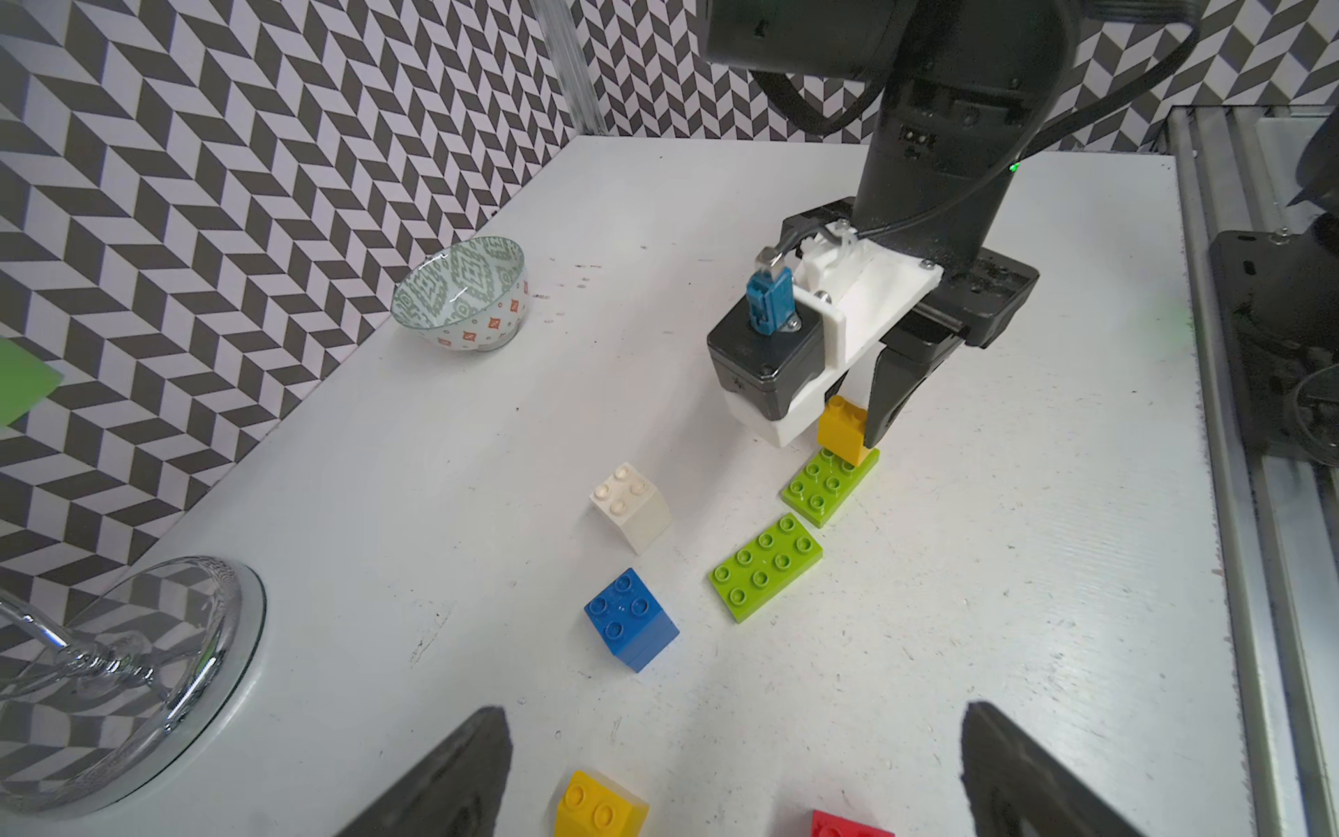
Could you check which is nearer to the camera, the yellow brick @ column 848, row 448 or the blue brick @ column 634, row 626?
the blue brick
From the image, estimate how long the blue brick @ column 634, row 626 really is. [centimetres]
approximately 4.3 centimeters
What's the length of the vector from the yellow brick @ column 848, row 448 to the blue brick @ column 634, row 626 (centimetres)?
approximately 15.5 centimeters
